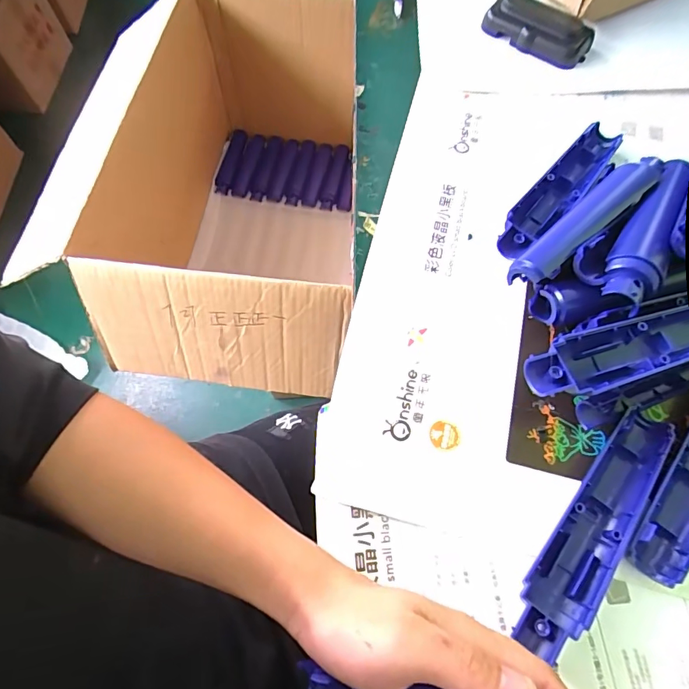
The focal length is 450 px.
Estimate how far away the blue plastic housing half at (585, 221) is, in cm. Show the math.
Edge pixels: (510, 283), (650, 157)
Physical size ≈ 14.2 cm
Apparent size = √((650 − 510)² + (283 − 157)²) = 188 px
Depth = focal length × physical size ÷ apparent size = 450 × 14.2 ÷ 188 = 34.0 cm
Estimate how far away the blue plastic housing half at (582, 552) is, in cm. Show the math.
Edge pixels: (644, 418), (534, 652)
Physical size ≈ 16.3 cm
Apparent size = √((644 − 534)² + (652 − 418)²) = 259 px
Depth = focal length × physical size ÷ apparent size = 450 × 16.3 ÷ 259 = 28.3 cm
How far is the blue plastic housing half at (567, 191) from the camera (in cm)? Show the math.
Edge pixels: (619, 134), (503, 257)
Physical size ≈ 14.4 cm
Apparent size = √((619 − 503)² + (257 − 134)²) = 169 px
Depth = focal length × physical size ÷ apparent size = 450 × 14.4 ÷ 169 = 38.3 cm
